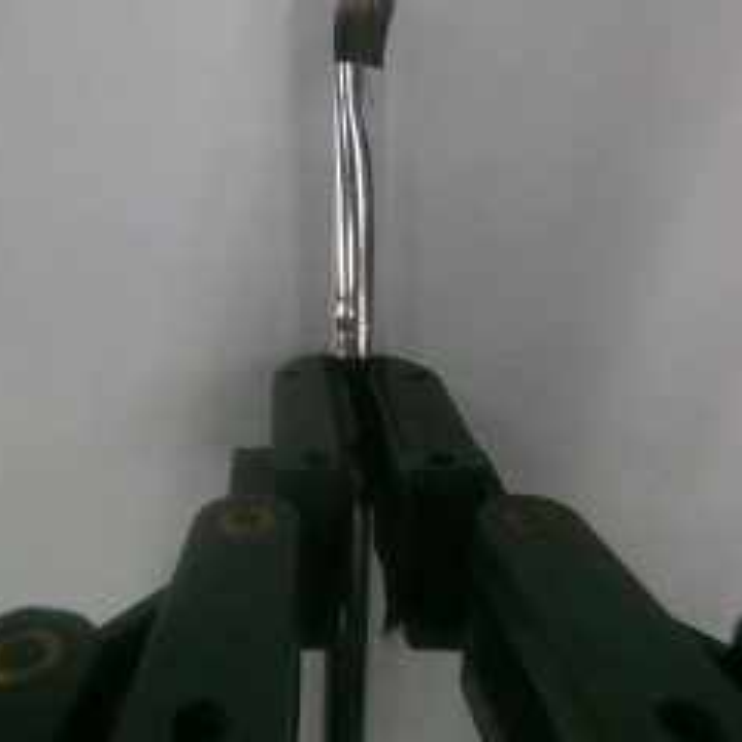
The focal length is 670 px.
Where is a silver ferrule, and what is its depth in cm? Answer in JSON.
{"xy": [357, 78], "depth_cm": 9.4}
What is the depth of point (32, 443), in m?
0.104
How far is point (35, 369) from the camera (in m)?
0.101
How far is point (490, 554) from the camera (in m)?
0.066
